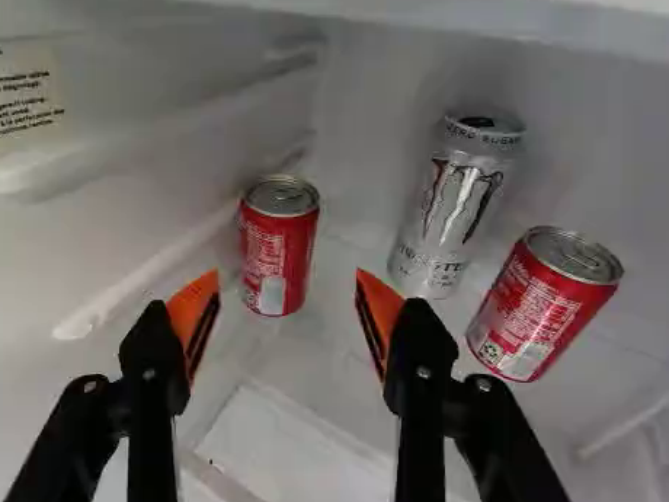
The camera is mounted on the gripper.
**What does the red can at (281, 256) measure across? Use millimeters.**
Roughly 52 millimeters.

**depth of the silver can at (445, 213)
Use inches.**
About 10.1 inches from the camera.

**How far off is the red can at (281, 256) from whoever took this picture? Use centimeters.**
24.3 centimeters or so.

